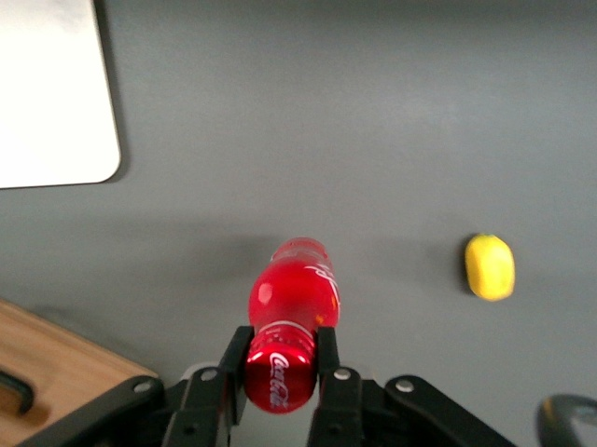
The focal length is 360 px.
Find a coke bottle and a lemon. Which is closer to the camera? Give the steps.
Coke bottle: at (295, 298), depth ~ 16.8 cm
Lemon: at (488, 255), depth ~ 41.1 cm
Comparison: 16.8 < 41.1
Closer: coke bottle
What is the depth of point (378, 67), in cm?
40.8
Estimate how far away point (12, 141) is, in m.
0.44
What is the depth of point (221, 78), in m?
0.42
